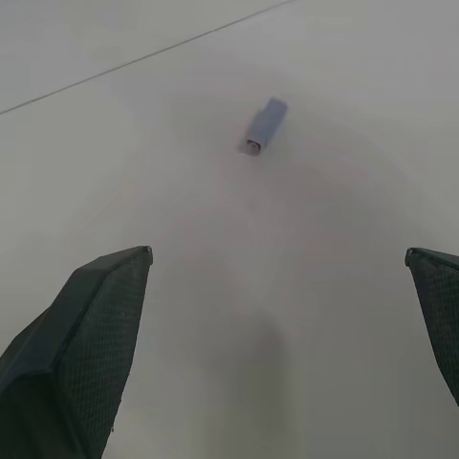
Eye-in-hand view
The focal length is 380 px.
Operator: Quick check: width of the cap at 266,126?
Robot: 14 millimetres
